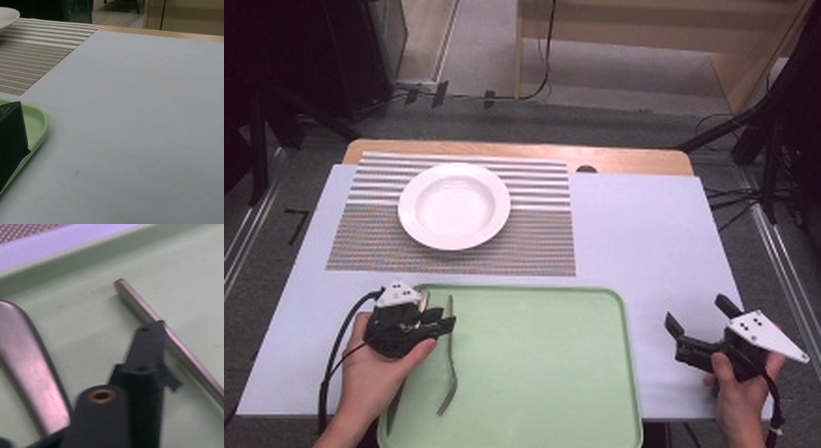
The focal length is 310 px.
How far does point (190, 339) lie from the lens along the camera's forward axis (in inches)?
5.43

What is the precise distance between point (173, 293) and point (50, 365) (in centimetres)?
6.6

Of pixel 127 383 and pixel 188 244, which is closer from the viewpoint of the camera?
pixel 127 383

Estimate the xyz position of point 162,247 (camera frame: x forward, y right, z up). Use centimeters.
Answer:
(16.1, 2.7, 4.6)

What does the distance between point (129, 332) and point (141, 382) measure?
0.06 m

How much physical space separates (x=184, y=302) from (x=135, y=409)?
0.08 meters

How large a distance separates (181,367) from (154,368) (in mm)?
58

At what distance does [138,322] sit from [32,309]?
45 mm

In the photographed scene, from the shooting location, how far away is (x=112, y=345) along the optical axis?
134 mm

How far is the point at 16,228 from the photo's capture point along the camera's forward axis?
16.3 centimetres

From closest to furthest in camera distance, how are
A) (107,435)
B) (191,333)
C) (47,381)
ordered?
(107,435), (47,381), (191,333)

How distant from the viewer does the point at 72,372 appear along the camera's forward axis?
12.7cm

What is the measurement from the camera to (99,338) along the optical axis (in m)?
0.14

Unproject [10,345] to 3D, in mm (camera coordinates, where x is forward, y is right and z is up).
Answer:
(124, -36, -4)

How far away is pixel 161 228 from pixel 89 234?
0.04 m

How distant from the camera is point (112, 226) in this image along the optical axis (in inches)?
6.69

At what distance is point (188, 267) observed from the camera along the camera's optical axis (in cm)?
15.7

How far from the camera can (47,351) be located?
0.430ft

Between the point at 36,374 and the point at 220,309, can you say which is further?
the point at 220,309

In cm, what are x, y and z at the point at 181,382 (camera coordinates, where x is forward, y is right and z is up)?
(12.8, 2.9, -2.0)

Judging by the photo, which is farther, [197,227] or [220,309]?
[197,227]

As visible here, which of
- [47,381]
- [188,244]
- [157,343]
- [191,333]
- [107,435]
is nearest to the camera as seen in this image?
[107,435]

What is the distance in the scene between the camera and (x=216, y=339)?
0.14 metres
